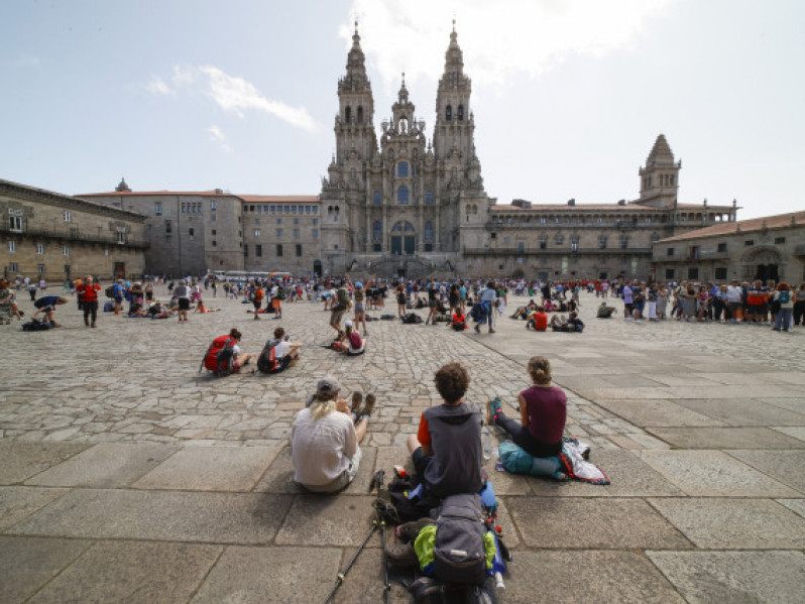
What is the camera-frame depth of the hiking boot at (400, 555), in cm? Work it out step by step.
Edge pixels: (384, 555), (416, 555)
Physical size across the view ≈ 19.5 cm
Size in pixels = 416 − 384 = 32 px
Focal length ≈ 370 px
Depth = focal length × physical size / size in pixels = 370 × 19.5 / 32 = 225.5 cm
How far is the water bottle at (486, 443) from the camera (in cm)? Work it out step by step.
Edge pixels: (484, 426), (488, 460)
Physical size across the view ≈ 37.2 cm
Size in pixels = √((488 − 484)² + (460 − 426)²) = 34 px
Depth = focal length × physical size / size in pixels = 370 × 37.2 / 34 = 404.8 cm
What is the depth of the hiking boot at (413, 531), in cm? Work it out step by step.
Edge pixels: (402, 542), (431, 518)
Physical size across the view ≈ 24.1 cm
Size in pixels = √((431 − 402)² + (542 − 518)²) = 38 px
Depth = focal length × physical size / size in pixels = 370 × 24.1 / 38 = 234.7 cm
